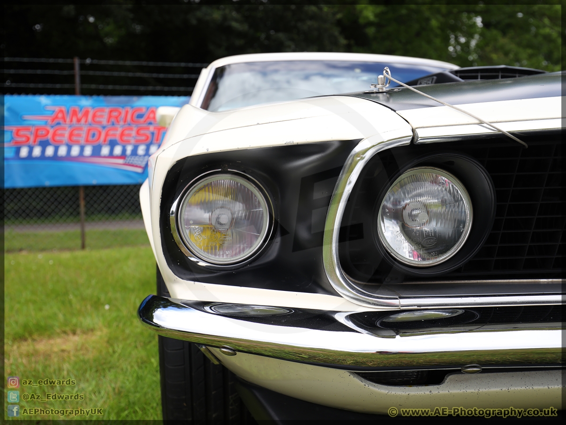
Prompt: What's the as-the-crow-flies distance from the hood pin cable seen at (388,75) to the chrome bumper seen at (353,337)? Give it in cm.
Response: 40.8 cm.

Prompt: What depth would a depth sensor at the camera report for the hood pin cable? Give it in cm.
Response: 85.8 cm.

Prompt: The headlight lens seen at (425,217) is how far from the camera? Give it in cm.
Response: 78.1 cm.

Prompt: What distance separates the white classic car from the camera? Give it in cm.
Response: 79.5 cm.

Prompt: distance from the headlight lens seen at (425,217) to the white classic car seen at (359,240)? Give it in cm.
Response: 9.7 cm.

